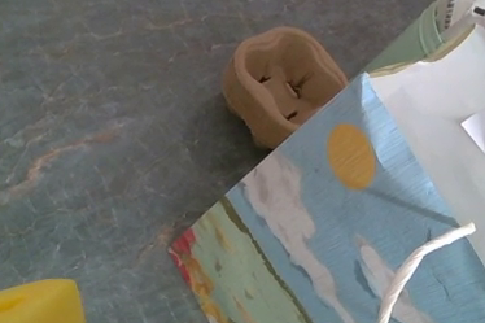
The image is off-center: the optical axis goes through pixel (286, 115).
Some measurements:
Give the vector from the gripper fingertips to the brown cup carrier in inches, in the camera frame with x right, y up, z backward.
-0.2, 2.9, -16.4
